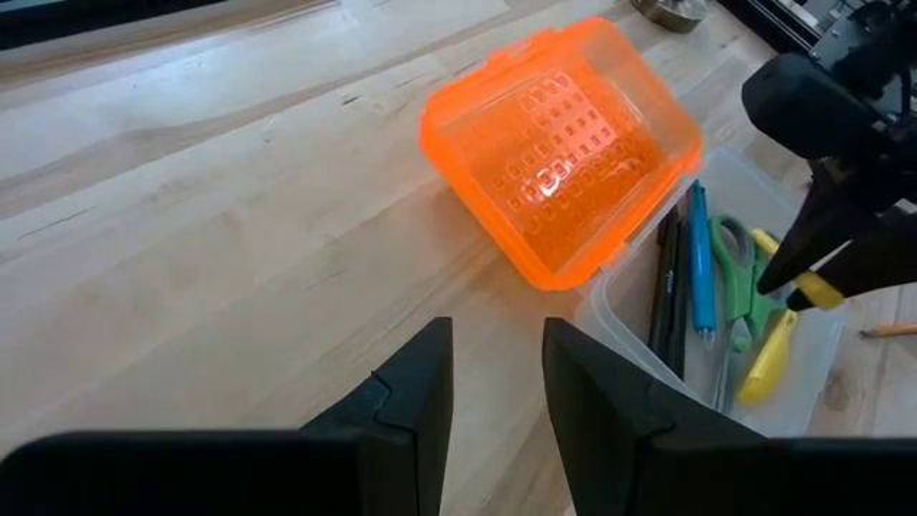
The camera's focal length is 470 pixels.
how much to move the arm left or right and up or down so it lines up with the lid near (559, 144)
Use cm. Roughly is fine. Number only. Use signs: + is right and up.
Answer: 6, 2
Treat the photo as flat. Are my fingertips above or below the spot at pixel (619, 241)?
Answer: below
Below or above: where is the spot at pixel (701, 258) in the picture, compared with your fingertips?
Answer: above
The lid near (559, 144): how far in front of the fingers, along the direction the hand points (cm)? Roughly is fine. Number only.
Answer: 25
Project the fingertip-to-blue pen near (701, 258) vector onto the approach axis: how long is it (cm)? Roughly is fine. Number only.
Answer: 20
